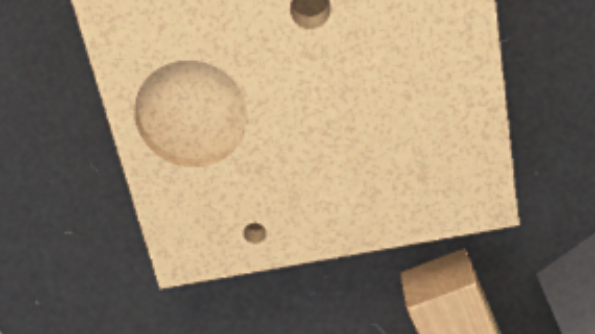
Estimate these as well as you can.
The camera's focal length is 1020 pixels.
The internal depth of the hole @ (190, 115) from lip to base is 0.008 m.
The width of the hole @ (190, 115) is 0.039 m.
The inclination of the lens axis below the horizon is 67°.
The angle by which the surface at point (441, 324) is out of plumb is 90°.
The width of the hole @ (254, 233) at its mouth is 0.009 m.
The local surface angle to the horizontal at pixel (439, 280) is 90°.
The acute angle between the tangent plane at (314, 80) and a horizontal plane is 0°.
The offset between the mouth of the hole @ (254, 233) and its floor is 0.011 m.
